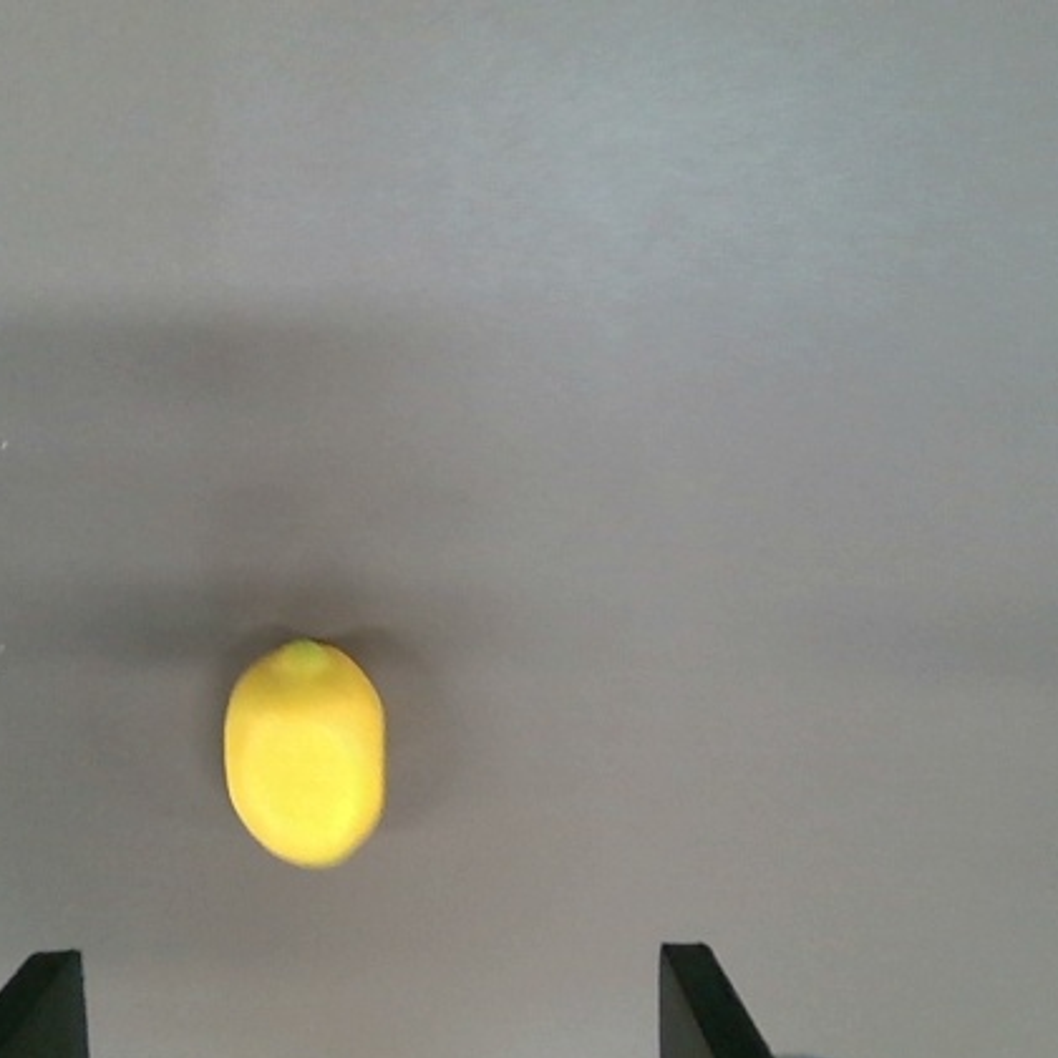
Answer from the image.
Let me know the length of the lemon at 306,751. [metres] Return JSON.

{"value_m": 0.087}

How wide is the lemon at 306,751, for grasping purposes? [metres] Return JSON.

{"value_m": 0.060}

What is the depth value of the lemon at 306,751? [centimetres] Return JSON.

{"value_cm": 35.0}

